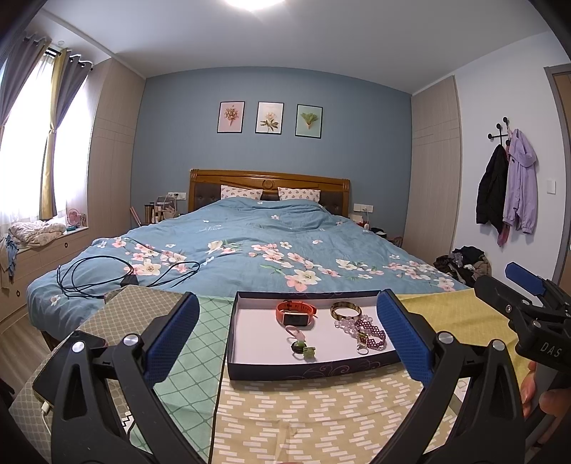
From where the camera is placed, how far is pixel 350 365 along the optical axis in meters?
0.229

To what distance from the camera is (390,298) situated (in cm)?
9.6

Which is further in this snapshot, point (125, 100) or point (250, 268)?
point (125, 100)

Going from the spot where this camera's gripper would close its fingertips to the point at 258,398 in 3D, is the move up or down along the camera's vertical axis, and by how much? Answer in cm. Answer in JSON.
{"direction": "down", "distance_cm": 15.3}

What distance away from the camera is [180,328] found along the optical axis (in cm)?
8.6

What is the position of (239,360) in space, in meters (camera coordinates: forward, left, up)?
(0.248, 0.064, -0.171)

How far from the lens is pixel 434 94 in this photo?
1743 millimetres

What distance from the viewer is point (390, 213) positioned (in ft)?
8.313

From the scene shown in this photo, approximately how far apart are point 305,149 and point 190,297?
8.004 feet

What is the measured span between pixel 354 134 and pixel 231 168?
4.848ft

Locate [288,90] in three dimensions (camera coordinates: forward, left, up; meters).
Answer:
(2.191, -0.013, 1.626)

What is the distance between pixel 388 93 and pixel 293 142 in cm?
147.5

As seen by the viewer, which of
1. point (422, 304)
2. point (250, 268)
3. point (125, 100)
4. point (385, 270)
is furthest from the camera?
point (125, 100)

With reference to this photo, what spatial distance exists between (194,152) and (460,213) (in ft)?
9.436

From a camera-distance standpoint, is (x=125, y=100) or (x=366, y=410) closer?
(x=366, y=410)

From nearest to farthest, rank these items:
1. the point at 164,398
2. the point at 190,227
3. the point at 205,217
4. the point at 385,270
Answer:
the point at 164,398 < the point at 385,270 < the point at 190,227 < the point at 205,217

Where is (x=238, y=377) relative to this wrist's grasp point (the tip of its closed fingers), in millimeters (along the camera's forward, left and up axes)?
(82, 58, -139)

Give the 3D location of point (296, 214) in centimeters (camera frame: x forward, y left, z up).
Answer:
(193.2, -7.2, 14.0)

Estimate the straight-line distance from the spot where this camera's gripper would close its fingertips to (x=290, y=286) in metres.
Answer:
0.494

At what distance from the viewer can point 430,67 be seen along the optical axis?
1.440 meters

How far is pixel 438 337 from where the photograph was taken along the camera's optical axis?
0.202 ft

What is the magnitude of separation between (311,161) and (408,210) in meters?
1.381

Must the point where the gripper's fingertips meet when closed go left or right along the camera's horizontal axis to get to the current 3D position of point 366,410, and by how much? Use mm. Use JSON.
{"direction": "right", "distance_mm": 88}

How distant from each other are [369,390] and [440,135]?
2.533 metres

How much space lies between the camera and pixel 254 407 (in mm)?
176

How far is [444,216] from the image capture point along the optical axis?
5.951 feet

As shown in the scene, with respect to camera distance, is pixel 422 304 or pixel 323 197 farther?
pixel 323 197
